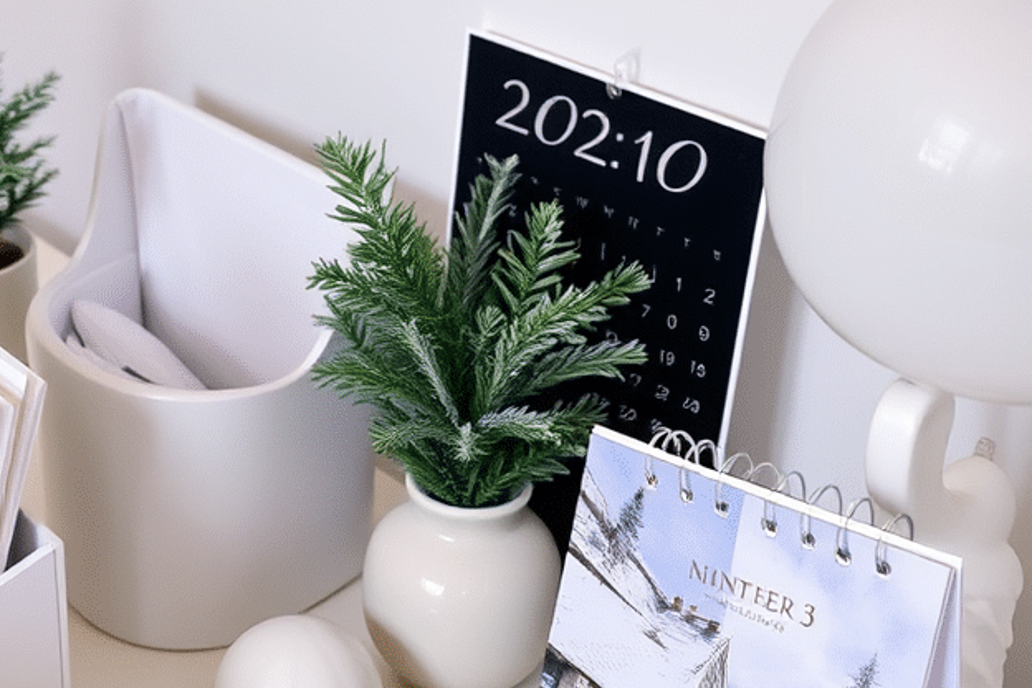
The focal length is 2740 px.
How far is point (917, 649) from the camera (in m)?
0.69
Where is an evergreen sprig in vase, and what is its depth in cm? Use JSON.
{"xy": [467, 410], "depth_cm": 82.3}
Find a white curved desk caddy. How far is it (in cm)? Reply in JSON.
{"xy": [214, 450], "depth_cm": 85.1}
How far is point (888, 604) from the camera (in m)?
0.69
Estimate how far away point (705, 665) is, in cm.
72.8
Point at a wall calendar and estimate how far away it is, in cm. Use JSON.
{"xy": [629, 214], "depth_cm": 85.9}
